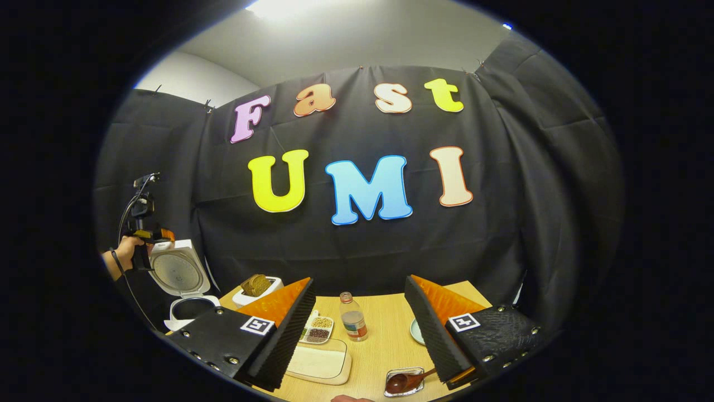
Comparing the spot at pixel <318, 301> and the spot at pixel <333, 244>, the smaller distance from the camera belongs to the spot at pixel <318, 301>.
Depth-wise, the spot at pixel <389, 109> exceeds the spot at pixel <383, 314> by 10.5 inches.
The additional distance from the camera to the spot at pixel <465, 151>, beyond the spot at pixel <377, 312>, is 7.5 inches.
Along the camera's viewing axis, the spot at pixel <416, 252> is 29.5 inches out.
